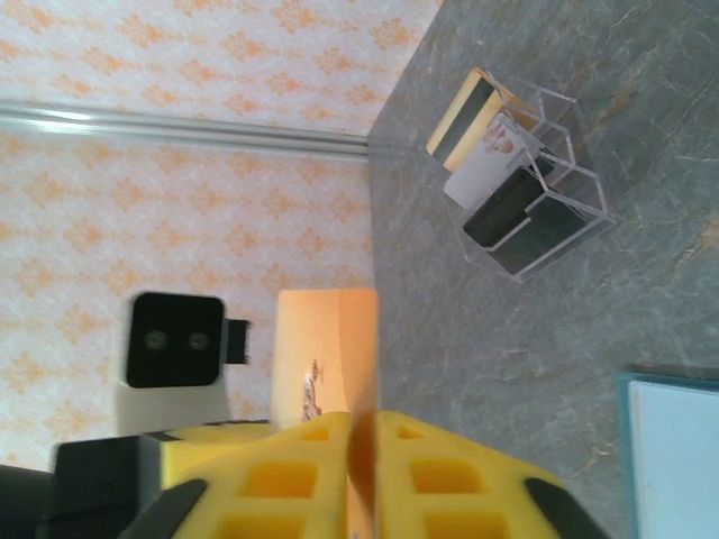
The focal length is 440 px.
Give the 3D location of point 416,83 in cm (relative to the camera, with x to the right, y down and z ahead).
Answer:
(6.8, -23.9, 57.3)

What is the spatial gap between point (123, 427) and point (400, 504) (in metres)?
0.17

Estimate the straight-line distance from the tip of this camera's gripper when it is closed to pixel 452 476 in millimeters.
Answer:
27

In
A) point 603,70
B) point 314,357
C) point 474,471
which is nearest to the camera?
point 474,471

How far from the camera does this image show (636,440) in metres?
0.24

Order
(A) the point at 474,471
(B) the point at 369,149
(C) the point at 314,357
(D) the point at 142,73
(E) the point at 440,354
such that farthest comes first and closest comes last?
(B) the point at 369,149 → (D) the point at 142,73 → (E) the point at 440,354 → (C) the point at 314,357 → (A) the point at 474,471

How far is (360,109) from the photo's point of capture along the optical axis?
73.9 cm

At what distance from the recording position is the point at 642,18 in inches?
9.78

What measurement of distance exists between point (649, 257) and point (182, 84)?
0.66 meters

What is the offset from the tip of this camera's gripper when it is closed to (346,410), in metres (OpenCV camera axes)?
(-0.004, -0.004, 0.002)

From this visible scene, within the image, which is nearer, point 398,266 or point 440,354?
point 440,354

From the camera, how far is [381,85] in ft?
2.21

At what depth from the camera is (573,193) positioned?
28.9cm

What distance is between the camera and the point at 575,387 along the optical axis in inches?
11.58

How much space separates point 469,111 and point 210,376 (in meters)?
0.25

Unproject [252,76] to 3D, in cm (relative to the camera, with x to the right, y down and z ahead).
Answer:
(-16.6, -28.0, 64.7)

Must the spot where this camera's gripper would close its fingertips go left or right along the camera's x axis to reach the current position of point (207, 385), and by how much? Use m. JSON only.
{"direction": "left", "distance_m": 0.072}

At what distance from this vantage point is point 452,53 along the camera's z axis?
0.47 metres

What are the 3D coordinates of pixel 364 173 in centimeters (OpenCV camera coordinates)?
(0.1, -17.9, 85.0)

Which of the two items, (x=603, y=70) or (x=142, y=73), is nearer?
(x=603, y=70)

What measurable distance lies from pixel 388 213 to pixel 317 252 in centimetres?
18.1

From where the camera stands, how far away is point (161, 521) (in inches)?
2.12

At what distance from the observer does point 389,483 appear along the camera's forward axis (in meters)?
0.06

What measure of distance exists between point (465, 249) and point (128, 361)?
1.083 feet

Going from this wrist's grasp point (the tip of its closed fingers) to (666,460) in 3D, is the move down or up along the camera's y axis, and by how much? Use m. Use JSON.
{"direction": "down", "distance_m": 0.063}

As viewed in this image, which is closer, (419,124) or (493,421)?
(493,421)

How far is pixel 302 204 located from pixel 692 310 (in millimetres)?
663
